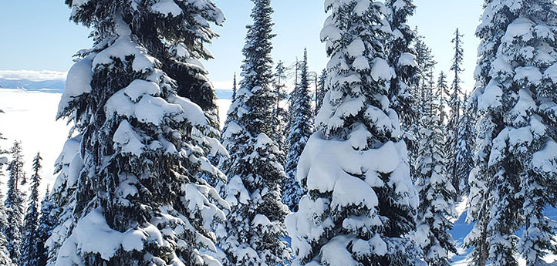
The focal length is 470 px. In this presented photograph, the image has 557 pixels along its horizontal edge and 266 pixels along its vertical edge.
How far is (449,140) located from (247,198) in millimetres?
32737

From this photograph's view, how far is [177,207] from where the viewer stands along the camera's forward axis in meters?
11.8

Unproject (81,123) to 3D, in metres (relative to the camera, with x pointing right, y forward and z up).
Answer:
(-4.39, 11.38, 0.23)

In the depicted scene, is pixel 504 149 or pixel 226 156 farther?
pixel 504 149

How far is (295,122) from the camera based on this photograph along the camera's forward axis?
48016mm

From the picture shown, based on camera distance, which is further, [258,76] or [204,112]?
[258,76]

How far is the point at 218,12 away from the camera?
448 inches

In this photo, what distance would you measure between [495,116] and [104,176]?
46.1 ft

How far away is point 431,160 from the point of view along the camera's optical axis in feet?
93.9

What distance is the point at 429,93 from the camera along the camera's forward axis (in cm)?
4584

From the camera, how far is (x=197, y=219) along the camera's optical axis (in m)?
12.0

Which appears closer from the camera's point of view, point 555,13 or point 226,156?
point 226,156

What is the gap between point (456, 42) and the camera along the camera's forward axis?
4993cm

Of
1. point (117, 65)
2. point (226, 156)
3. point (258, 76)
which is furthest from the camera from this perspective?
point (258, 76)

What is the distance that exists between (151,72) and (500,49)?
12872 mm

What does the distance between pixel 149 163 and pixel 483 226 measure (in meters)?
16.3

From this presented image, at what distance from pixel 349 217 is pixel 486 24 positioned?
36.3 ft

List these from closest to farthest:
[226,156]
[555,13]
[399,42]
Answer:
1. [226,156]
2. [555,13]
3. [399,42]

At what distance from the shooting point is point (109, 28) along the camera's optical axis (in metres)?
10.8

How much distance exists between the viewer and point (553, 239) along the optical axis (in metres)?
17.8

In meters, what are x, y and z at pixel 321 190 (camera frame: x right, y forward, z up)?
(1.08, 11.41, -1.40)

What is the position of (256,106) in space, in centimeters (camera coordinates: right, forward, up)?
(-109, 2612, 146)

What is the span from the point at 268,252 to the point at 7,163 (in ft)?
43.2
